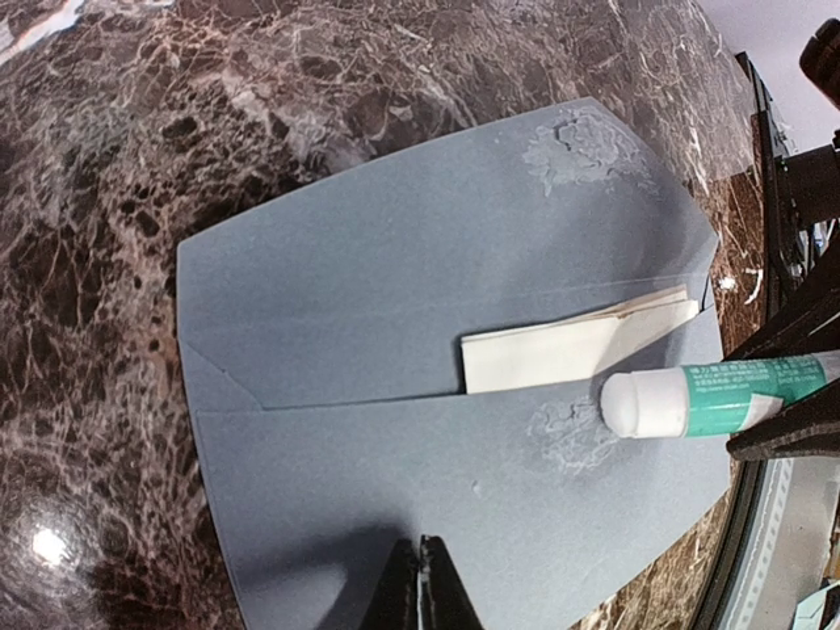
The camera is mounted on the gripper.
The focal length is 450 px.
left/right shift for the folded cream letter located at column 578, row 349: 1.9 inches right
forward fingertip travel left to the folded cream letter located at column 578, row 349: 2.0 inches
EE vertical move in image to aim at the folded cream letter located at column 578, row 349: up
